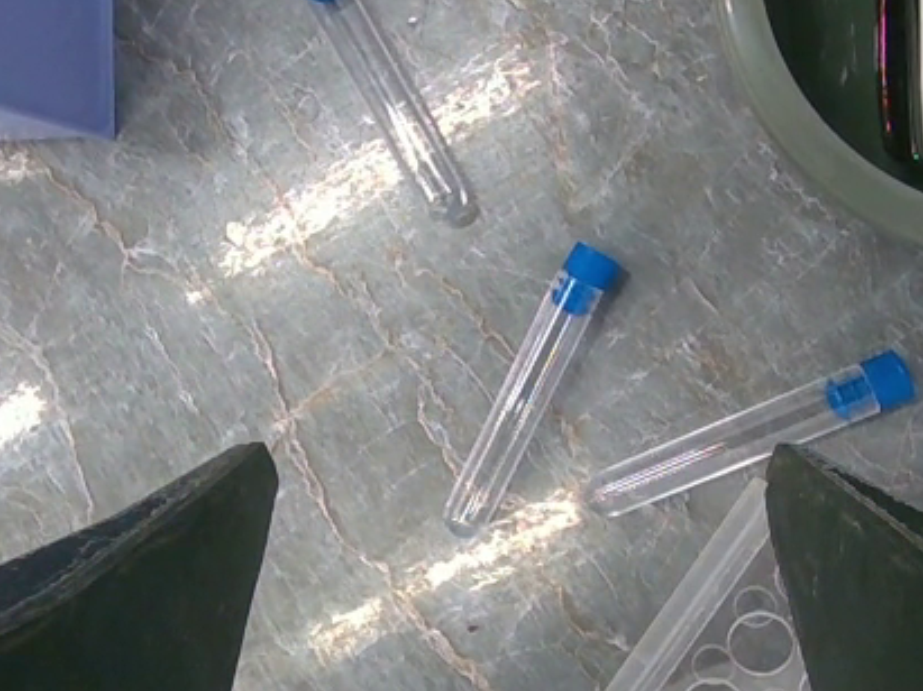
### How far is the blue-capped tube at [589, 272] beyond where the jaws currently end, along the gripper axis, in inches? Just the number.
3.1

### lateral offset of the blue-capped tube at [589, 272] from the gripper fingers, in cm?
right 1.8

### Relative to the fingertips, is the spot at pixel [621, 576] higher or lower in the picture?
lower

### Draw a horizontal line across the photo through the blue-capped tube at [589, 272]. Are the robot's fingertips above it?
no

